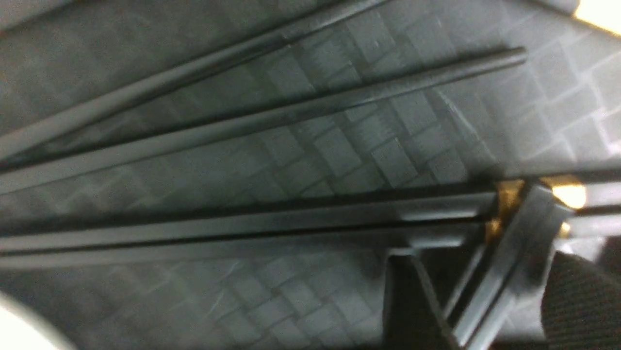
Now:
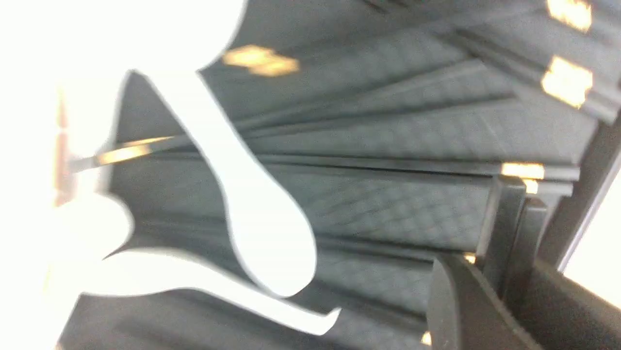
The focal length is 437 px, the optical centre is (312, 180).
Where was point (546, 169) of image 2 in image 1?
[588, 189]
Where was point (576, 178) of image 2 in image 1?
out of view
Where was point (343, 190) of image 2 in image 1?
[178, 277]
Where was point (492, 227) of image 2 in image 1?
moved
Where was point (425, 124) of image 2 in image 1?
[320, 126]
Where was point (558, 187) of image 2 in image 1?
[613, 227]
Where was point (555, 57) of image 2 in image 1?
out of view
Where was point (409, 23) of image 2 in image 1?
out of view
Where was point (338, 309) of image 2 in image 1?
out of view
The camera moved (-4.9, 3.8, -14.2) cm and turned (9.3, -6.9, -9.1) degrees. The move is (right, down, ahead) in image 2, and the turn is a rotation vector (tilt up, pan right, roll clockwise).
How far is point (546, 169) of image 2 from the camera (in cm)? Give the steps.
Same point in image 1: (588, 189)
Lens distortion: small
Corrected for the turn = (588, 189) rotated by (-9.3, 6.9, 9.1) degrees = (665, 319)
Shift in y = 319 − 169 = 150 px
Pixels from centre = 319 − 180 = 139 px
Depth = (focal length × move down − pixels from centre × move ahead) ÷ shift = (437 × 3.8 − 139 × (-14.2)) ÷ 150 = (1660.6 − (-1973.8)) ÷ 150 = 3634.4 ÷ 150 = 24.2 cm
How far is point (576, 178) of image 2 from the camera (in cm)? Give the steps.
Same point in image 1: out of view, so can't triangulate
Depth by eye ≈ 23.7 cm
